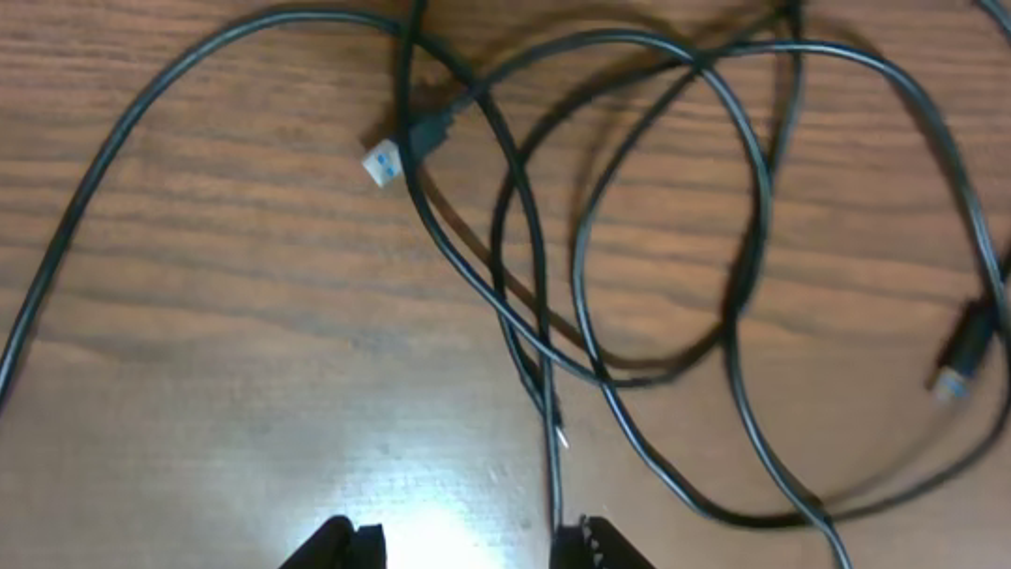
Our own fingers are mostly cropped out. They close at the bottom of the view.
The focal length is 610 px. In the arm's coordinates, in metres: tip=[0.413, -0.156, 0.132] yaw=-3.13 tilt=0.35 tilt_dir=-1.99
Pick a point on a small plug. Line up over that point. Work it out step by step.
Small plug: at (427, 135)
Where the gripper would land: (410, 373)
Offset right in the picture: about 0.005 m
Offset up in the picture: about 0.086 m
Picture right, in the arm's axes = (cos(yaw), sin(yaw)) = (cos(-3.13), sin(-3.13)) = (-1.000, -0.012)
Picture up, in the arm's axes = (-sin(yaw), cos(yaw)) = (0.012, -1.000)
Move = offset right * picture right + offset up * picture up = 0.005 * (-1.000, -0.012) + 0.086 * (0.012, -1.000) = (-0.004, -0.086) m
New position = tip + move = (0.413, -0.156) + (-0.004, -0.086) = (0.409, -0.242) m
Distance to move = sqrt((-0.004)^2 + (-0.086)^2) = 0.086 m
Lined up to begin with (within 0.02 m)? 0.086 >= 0.02, so no
